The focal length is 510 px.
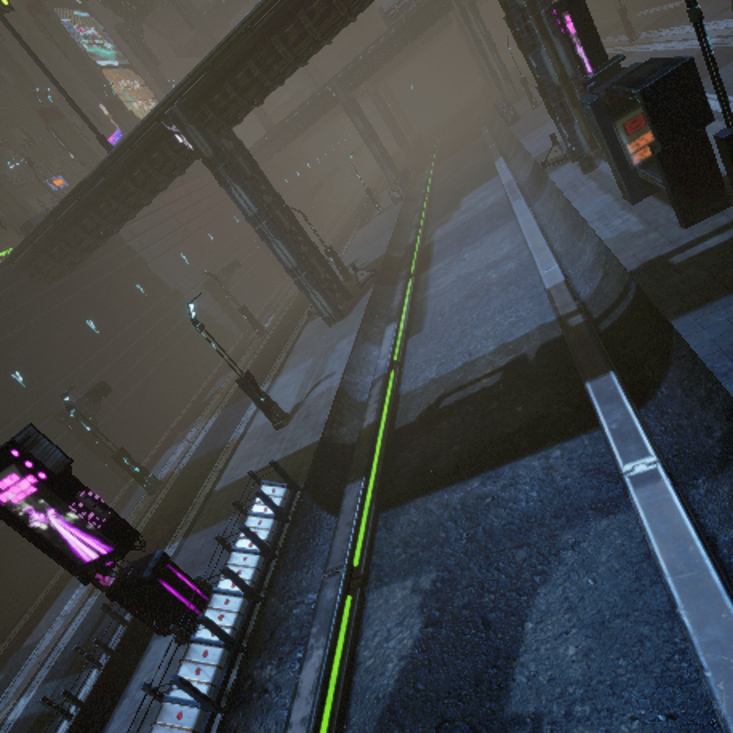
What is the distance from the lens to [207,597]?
11.7 meters

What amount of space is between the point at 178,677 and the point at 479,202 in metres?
31.3

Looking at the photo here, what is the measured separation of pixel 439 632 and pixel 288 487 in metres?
6.42

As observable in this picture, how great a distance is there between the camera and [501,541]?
33.4ft

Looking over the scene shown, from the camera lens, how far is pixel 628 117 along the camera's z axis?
1547 cm

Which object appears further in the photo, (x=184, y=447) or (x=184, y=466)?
(x=184, y=447)

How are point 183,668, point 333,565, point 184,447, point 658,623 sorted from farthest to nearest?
point 184,447 > point 333,565 > point 183,668 > point 658,623

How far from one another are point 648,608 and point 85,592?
18.3 m

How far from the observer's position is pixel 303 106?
2111 inches

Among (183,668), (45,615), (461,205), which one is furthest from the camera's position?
(461,205)

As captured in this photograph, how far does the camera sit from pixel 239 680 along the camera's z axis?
991 centimetres

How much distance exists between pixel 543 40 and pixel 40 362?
27576 mm

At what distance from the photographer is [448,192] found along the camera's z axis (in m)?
42.3

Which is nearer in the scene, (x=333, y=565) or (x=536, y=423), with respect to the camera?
(x=333, y=565)

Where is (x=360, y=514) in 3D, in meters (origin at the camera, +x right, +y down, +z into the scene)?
(-0.15, 3.75, 12.71)

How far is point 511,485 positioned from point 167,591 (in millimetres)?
7915

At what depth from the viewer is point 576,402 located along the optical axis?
40.2ft

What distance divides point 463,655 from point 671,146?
12.3 metres

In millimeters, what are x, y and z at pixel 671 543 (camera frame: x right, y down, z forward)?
(4416, 2577, 7362)

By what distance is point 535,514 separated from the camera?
33.6ft

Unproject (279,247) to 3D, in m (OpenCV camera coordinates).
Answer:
(-4.25, -5.74, 25.16)

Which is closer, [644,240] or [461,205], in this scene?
[644,240]

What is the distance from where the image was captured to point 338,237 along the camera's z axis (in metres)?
52.6
